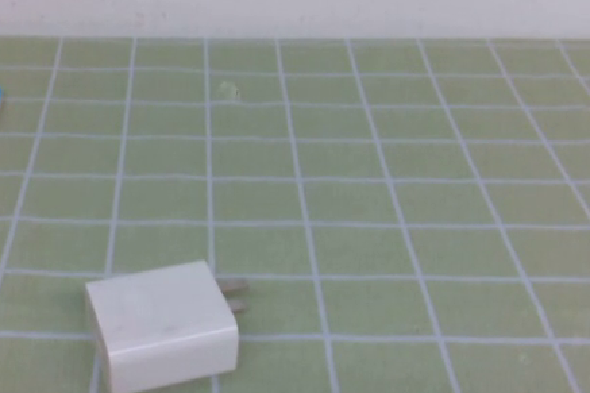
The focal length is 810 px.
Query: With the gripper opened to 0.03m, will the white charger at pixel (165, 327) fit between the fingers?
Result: no
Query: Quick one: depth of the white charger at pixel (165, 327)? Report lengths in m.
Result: 0.332m
